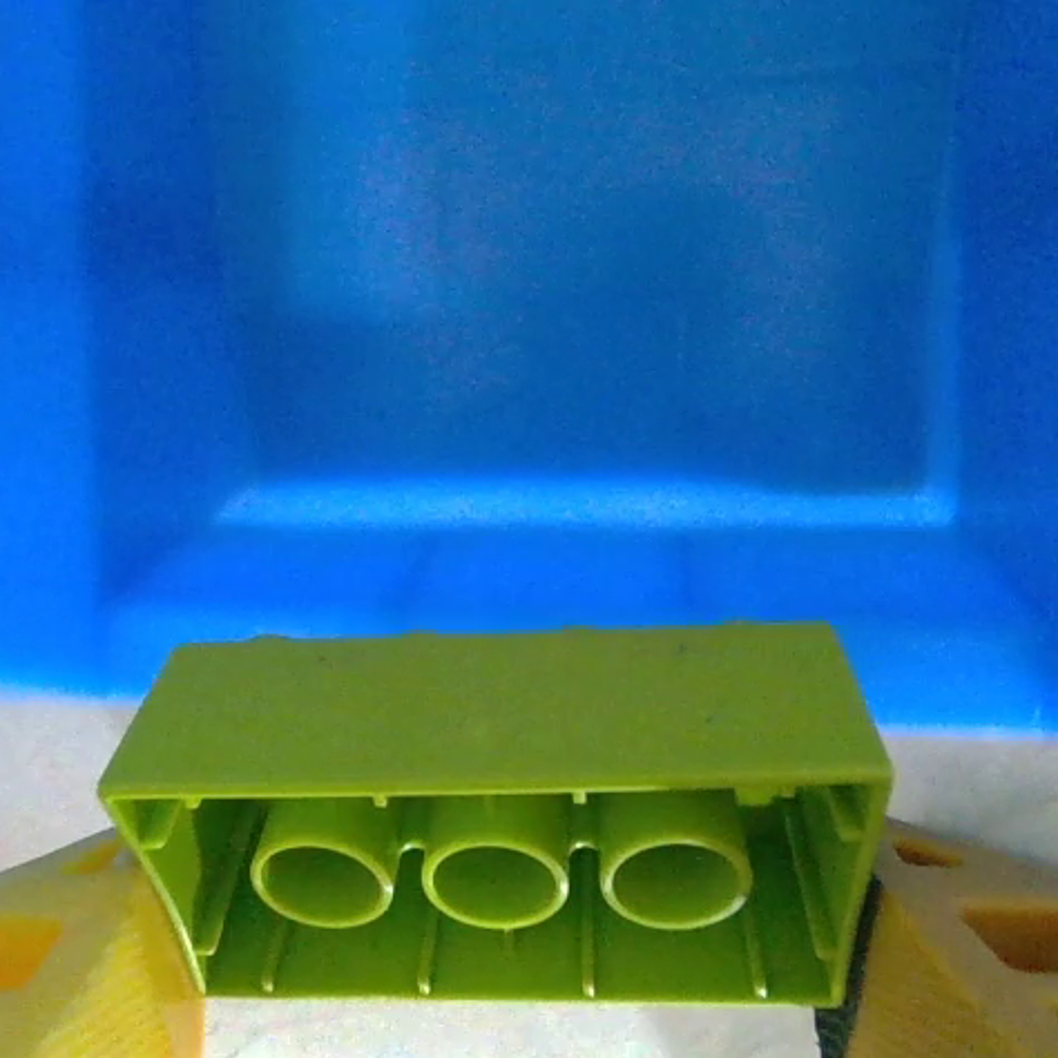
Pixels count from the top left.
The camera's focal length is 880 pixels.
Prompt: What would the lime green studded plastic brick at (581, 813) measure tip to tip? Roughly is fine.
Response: 0.06 metres

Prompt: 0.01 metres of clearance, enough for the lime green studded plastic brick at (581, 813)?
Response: no

